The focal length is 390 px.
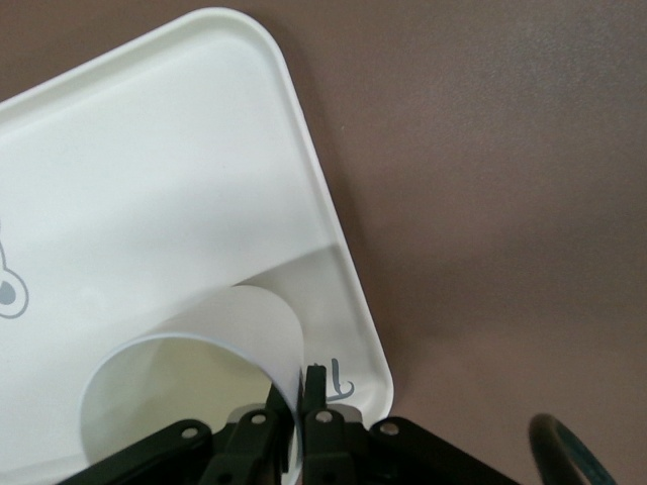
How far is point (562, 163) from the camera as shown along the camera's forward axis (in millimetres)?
174

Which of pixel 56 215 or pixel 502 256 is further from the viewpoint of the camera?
pixel 56 215

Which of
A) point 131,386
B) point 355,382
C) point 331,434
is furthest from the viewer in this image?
point 355,382

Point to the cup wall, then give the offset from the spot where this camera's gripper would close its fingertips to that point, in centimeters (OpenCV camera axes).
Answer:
[192, 395], offset (-5.2, 1.2, 1.9)

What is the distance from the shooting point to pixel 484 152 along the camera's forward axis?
177 mm

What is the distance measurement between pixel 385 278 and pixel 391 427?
96mm

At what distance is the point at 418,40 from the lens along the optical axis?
171mm

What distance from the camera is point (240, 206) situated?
0.194 metres

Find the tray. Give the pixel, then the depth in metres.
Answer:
(152, 152), 0.194 metres

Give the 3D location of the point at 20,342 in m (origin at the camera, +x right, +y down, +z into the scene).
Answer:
(-0.183, 0.059, 0.233)

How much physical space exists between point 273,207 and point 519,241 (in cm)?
11.8

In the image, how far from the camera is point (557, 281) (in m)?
0.186

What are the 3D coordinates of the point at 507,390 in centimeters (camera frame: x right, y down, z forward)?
(9.4, 7.6, 20.1)

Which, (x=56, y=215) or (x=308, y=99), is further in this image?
(x=56, y=215)

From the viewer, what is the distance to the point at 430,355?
0.666 feet

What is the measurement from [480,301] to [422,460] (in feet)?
0.372

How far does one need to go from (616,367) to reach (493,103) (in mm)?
142

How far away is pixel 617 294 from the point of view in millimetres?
183

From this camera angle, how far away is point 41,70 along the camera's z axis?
0.198 meters
